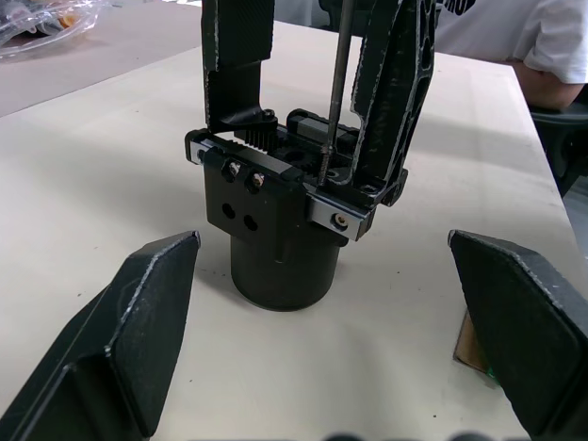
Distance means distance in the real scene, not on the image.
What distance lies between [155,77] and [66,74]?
8.3 centimetres

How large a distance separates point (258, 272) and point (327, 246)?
1.17 inches

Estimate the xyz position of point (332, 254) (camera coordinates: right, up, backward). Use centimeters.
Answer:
(1.5, -1.3, -15.0)

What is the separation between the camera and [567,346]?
60 millimetres

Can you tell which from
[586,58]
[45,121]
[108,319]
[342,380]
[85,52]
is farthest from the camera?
[586,58]

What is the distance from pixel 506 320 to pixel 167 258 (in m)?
0.073

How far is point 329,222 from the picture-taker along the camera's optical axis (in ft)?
0.387

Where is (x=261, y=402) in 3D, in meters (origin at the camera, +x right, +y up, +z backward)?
(-0.011, -0.062, -0.126)

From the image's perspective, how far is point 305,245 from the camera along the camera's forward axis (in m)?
0.135

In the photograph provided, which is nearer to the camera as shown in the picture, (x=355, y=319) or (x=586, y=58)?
(x=355, y=319)

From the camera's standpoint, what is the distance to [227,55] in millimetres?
128

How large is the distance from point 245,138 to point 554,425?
0.136 metres

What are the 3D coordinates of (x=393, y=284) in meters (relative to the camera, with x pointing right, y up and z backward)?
(0.047, -0.030, -0.175)

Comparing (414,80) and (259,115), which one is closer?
(414,80)

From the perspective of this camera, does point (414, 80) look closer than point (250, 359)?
Yes

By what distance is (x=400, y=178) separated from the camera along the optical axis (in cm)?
12.1

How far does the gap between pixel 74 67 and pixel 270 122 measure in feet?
1.091

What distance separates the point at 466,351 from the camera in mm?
146

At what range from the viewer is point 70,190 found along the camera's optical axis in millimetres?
209

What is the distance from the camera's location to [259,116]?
151 millimetres

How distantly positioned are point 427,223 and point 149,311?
18.2cm

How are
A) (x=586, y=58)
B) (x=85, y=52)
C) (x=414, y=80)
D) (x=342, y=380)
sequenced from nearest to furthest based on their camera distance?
(x=414, y=80) → (x=342, y=380) → (x=85, y=52) → (x=586, y=58)

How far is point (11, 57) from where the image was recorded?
34.5cm
